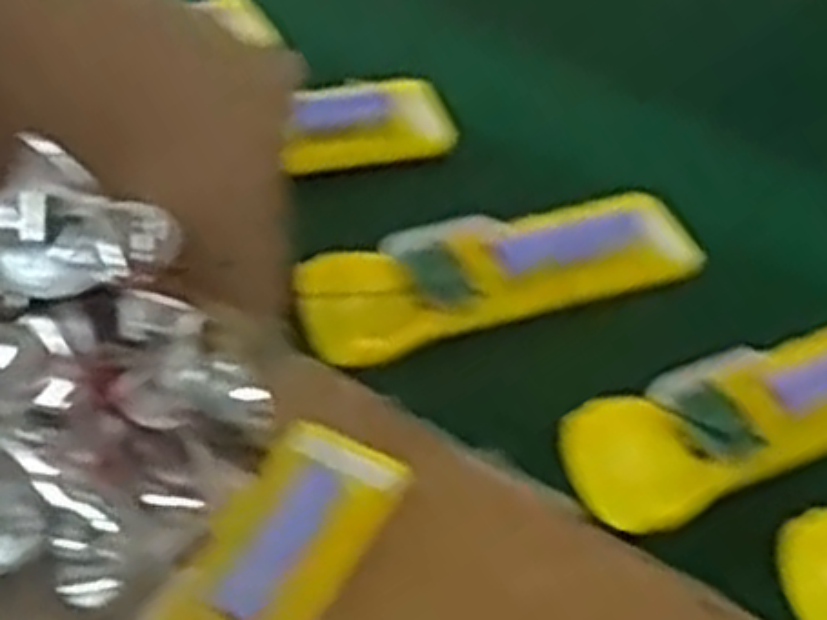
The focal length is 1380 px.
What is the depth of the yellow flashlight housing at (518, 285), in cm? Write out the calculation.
Edge pixels: (301, 326), (682, 222)
Physical span ≈ 16.5 cm
Span in the image = √((682 - 301)² + (326 - 222)²) = 395 px
Depth = focal length × physical span / span in the image = 1380 × 16.5 / 395 = 57.6 cm
